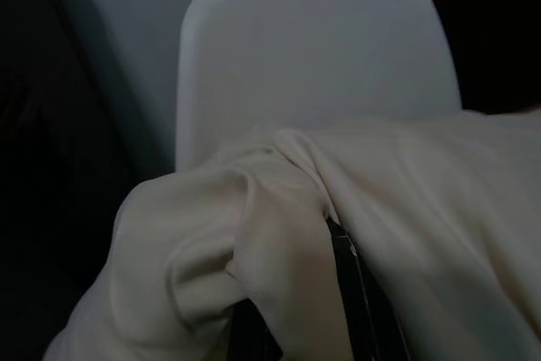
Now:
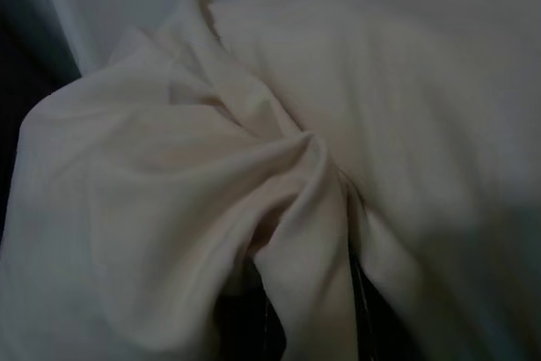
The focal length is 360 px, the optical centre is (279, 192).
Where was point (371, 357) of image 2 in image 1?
on the gripper
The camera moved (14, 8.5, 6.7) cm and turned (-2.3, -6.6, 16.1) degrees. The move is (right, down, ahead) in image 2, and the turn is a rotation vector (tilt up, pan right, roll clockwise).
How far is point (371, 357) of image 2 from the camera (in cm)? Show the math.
Same point in image 1: it moves with the camera, so can't triangulate
Estimated depth: about 5.8 cm
